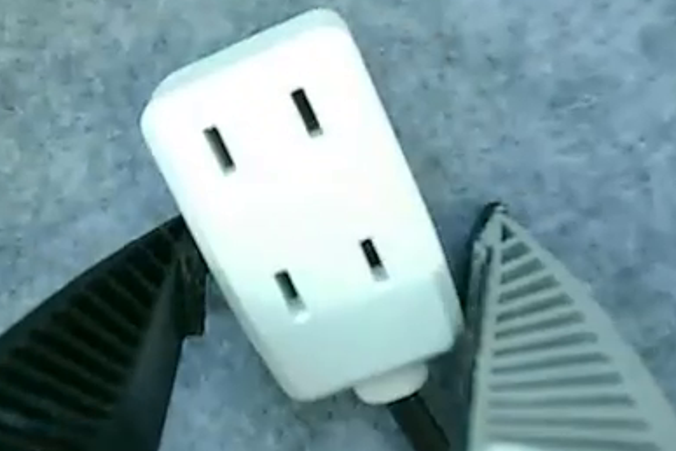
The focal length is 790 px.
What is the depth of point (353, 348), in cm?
10.8
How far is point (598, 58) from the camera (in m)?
0.111
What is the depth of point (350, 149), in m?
0.099
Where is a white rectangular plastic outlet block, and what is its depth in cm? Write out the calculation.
Position in the image: (287, 196)
Edges: (211, 270), (413, 178)
Apparent size = √((413 - 211)² + (270 - 178)²) = 222 px
Physical size ≈ 2.9 cm
Distance from the camera = focal length · physical size / apparent size = 790 · 2.9 / 222 = 10.3 cm
